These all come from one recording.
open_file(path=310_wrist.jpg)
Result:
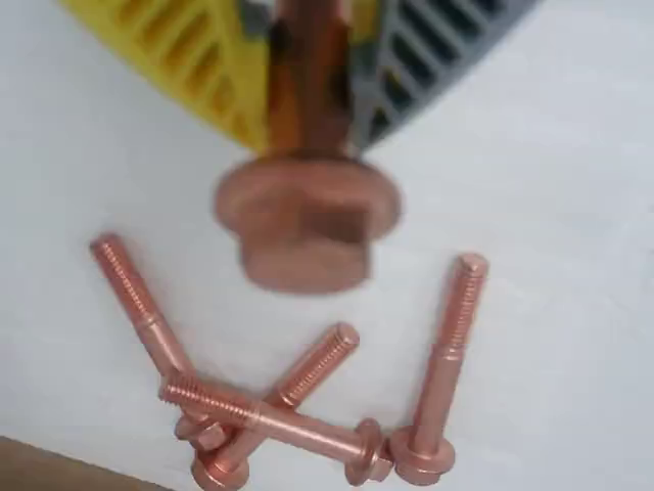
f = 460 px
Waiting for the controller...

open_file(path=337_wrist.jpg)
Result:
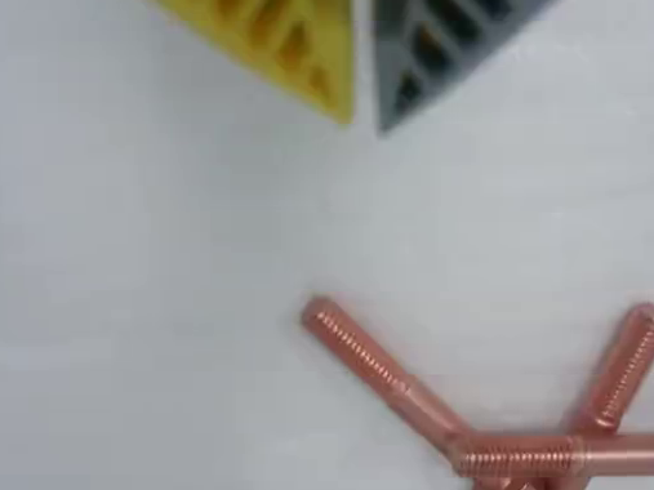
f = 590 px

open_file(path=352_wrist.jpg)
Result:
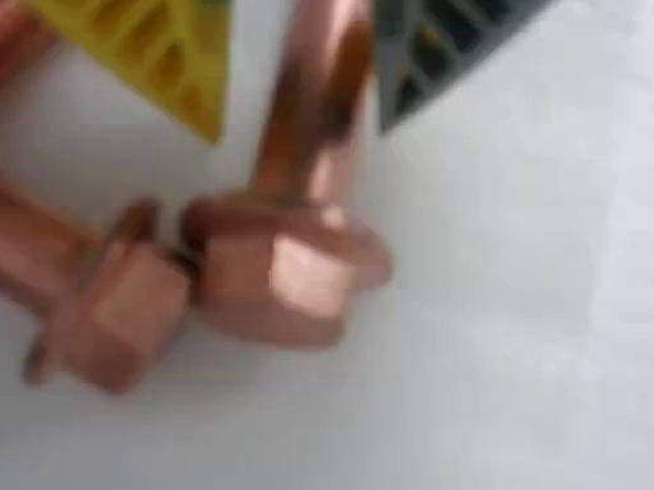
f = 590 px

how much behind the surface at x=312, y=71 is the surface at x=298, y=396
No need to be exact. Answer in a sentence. The distance from the camera to the surface at x=298, y=396 exceeds that to the surface at x=312, y=71 by 28 millimetres.
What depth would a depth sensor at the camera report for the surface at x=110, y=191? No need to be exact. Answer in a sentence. The surface at x=110, y=191 lies at roughly 130 millimetres from the camera.
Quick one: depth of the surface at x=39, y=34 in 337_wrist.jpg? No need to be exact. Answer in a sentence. The range from the camera to the surface at x=39, y=34 in 337_wrist.jpg is 160 millimetres.
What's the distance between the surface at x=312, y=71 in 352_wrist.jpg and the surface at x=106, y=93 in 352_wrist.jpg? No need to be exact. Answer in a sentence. The surface at x=312, y=71 in 352_wrist.jpg and the surface at x=106, y=93 in 352_wrist.jpg are 45 millimetres apart.
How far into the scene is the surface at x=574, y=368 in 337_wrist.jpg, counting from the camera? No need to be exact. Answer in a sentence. The distance from the camera to the surface at x=574, y=368 in 337_wrist.jpg is 171 millimetres.
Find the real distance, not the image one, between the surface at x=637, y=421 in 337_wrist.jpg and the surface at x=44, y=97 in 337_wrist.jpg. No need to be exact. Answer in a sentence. The vector from the surface at x=637, y=421 in 337_wrist.jpg to the surface at x=44, y=97 in 337_wrist.jpg has a length of 193 millimetres.
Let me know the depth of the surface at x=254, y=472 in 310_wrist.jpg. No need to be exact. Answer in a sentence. From the lens, the surface at x=254, y=472 in 310_wrist.jpg is about 201 millimetres away.
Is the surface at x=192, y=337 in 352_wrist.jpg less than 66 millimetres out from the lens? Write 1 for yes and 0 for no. 0
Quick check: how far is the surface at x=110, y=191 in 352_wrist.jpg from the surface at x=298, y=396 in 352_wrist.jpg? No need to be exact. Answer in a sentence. The actual distance between the surface at x=110, y=191 in 352_wrist.jpg and the surface at x=298, y=396 in 352_wrist.jpg is close to 63 millimetres.
